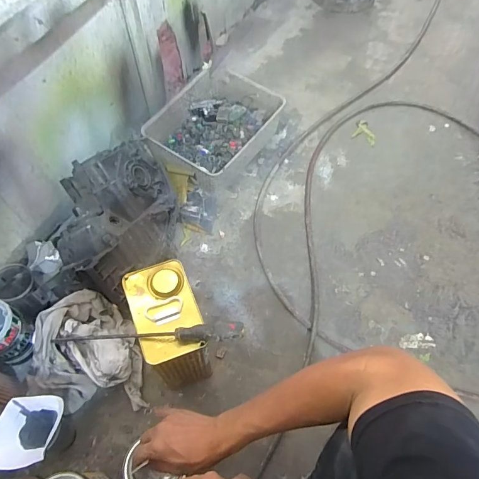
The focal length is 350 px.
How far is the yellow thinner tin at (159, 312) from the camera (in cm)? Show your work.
Edges: (151, 266), (186, 385)
Actual size parallel to the image plane ≈ 24.3 cm
Size in the image = sqrt((186 - 151)^2 + (385 - 266)^2) = 124 px
Depth = focal length * actual size / size in the image = 350 * 24.3 / 124 = 68.6 cm
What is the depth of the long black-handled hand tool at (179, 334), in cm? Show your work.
Edges: (55, 343), (244, 327)
Actual size parallel to the image plane ≈ 29.6 cm
Size in the image = sqrt((244 - 55)^2 + (343 - 327)^2) = 190 px
Depth = focal length * actual size / size in the image = 350 * 29.6 / 190 = 54.5 cm
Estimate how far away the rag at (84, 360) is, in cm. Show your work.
Edges: (75, 291), (75, 412)
Actual size parallel to the image plane ≈ 25.4 cm
Size in the image = 412 - 291 = 121 px
Depth = focal length * actual size / size in the image = 350 * 25.4 / 121 = 73.5 cm
